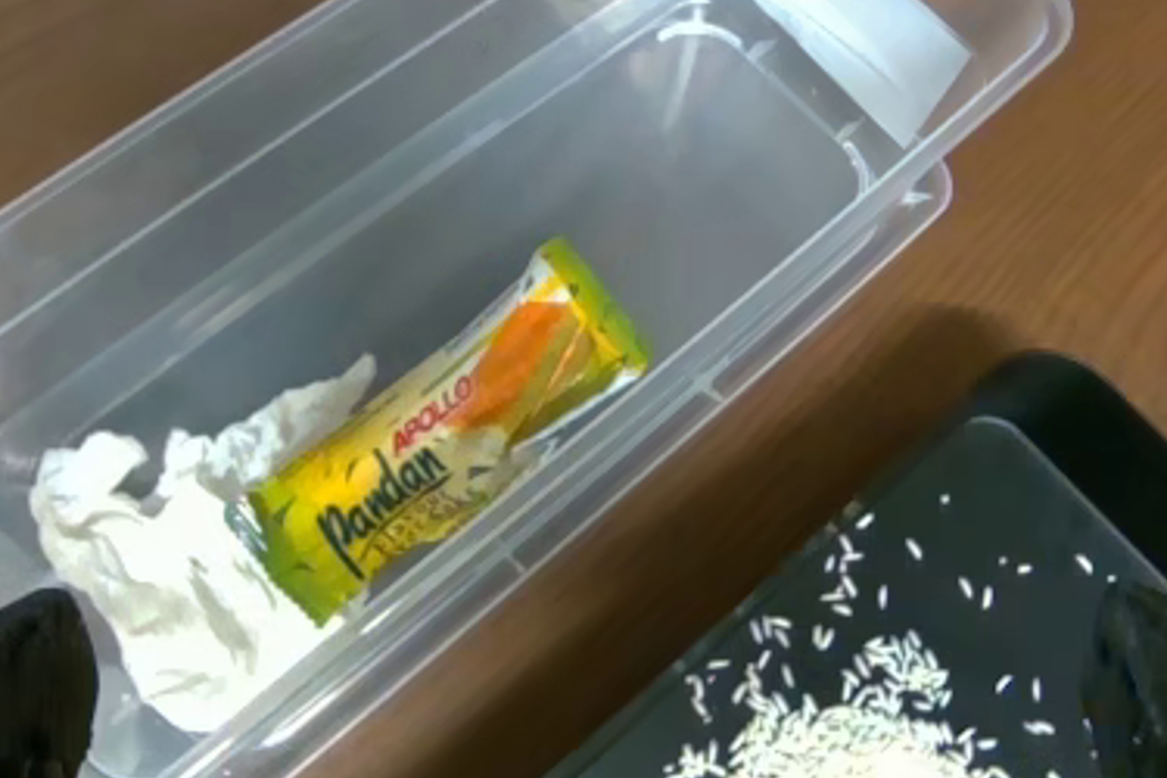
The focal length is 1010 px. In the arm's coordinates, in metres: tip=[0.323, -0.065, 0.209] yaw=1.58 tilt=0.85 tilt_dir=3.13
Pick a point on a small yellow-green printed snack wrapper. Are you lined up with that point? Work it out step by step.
Small yellow-green printed snack wrapper: at (424, 459)
Where the gripper would land if it went straight down: (550, 739)
Gap right in the picture ≈ -0.040 m
Gap up in the picture ≈ 0.077 m
Picture right, in the arm's axes = (cos(yaw), sin(yaw)) = (cos(1.58), sin(1.58)) = (-0.009, 1.000)
Picture up, in the arm's axes = (-sin(yaw), cos(yaw)) = (-1.000, -0.009)
Move = gap right * picture right + gap up * picture up = -0.040 * (-0.009, 1.000) + 0.077 * (-1.000, -0.009) = (-0.077, -0.041) m
New position = tip + move = (0.323, -0.065) + (-0.077, -0.041) = (0.246, -0.106) m
Length of the move = sqrt((-0.077)^2 + (-0.041)^2) = 0.087 m
Lined up (within 0.02 m)? 0.087 >= 0.02, so no
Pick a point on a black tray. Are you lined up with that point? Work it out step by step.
Black tray: at (1047, 483)
Where the gripper would land if it went straight down: (550, 739)
Gap right in the picture ≈ 0.159 m
Gap up in the picture ≈ 0.078 m
Picture right, in the arm's axes = (cos(yaw), sin(yaw)) = (cos(1.58), sin(1.58)) = (-0.009, 1.000)
Picture up, in the arm's axes = (-sin(yaw), cos(yaw)) = (-1.000, -0.009)
Move = gap right * picture right + gap up * picture up = 0.159 * (-0.009, 1.000) + 0.078 * (-1.000, -0.009) = (-0.079, 0.158) m
New position = tip + move = (0.323, -0.065) + (-0.079, 0.158) = (0.244, 0.093) m
Length of the move = sqrt((-0.079)^2 + 0.158^2) = 0.177 m
Lined up (within 0.02 m)? 0.177 >= 0.02, so no
